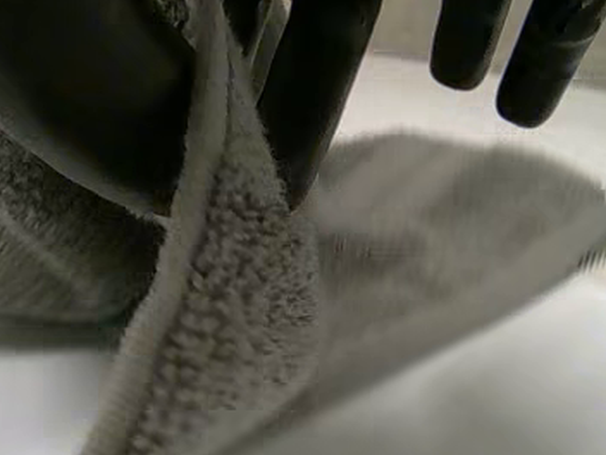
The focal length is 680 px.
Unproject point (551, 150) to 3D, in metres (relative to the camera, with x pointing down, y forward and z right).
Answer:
(-0.053, 0.488, 0.173)

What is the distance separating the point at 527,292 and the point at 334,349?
0.302ft

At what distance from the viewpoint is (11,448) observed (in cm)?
20.6

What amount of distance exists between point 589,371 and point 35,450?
187 millimetres

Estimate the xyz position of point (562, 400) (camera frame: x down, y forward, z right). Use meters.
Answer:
(0.057, 0.224, 0.084)

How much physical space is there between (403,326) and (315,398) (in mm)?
52

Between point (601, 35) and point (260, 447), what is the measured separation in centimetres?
59.2

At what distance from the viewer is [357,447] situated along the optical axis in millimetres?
206

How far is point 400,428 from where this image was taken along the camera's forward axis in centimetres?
21.3

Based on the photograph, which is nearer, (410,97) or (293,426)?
(293,426)

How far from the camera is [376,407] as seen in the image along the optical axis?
220mm

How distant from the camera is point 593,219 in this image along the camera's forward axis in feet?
1.08

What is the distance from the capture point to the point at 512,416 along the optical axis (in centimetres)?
21.8

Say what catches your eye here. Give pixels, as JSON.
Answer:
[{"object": "towel", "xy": [214, 326]}]

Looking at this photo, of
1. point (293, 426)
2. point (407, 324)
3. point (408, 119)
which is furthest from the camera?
point (408, 119)

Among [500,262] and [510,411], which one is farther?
[500,262]

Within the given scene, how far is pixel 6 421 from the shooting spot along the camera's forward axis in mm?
218

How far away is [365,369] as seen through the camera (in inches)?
9.28
